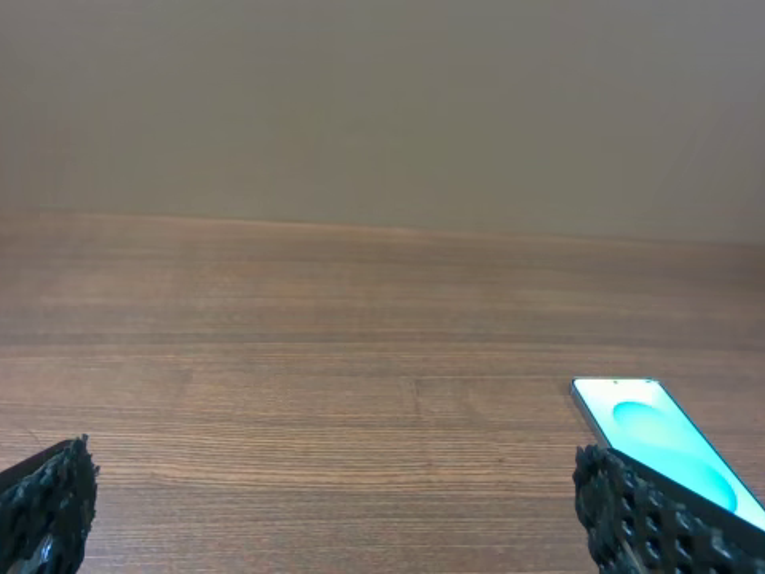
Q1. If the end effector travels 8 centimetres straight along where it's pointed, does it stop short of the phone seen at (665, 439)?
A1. Yes.

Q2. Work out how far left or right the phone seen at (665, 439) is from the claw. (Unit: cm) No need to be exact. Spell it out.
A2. Right by twenty-one centimetres.

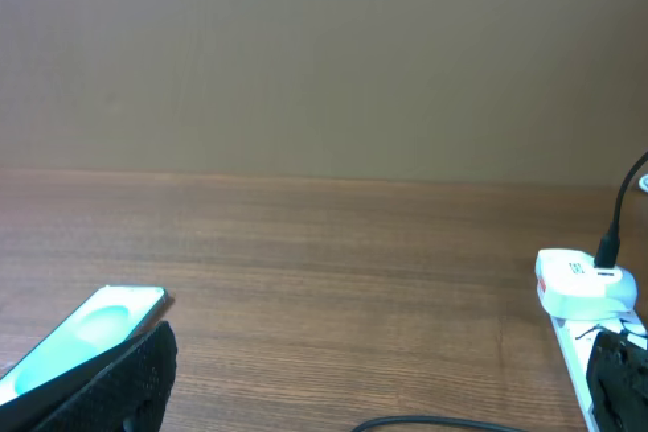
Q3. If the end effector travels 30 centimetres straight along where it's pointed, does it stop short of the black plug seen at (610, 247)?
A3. No.

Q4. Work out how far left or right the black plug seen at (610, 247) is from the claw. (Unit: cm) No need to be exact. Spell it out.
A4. Right by eighteen centimetres.

